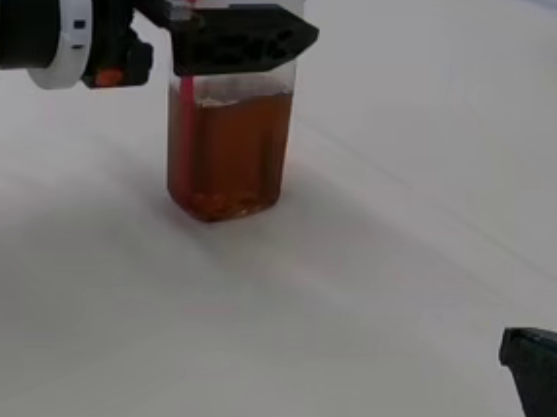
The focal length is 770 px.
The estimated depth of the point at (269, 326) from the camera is 33.8 centimetres.
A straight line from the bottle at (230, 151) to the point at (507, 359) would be 28.7 centimetres long.
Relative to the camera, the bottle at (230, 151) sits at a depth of 38.4 centimetres.
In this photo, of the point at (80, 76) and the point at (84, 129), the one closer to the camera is the point at (80, 76).
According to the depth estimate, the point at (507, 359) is 10.6 centimetres from the camera.
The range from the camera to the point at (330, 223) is 41.7 centimetres.
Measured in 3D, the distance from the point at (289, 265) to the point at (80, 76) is 13.2 centimetres.
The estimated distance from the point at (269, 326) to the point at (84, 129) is 20.8 centimetres.
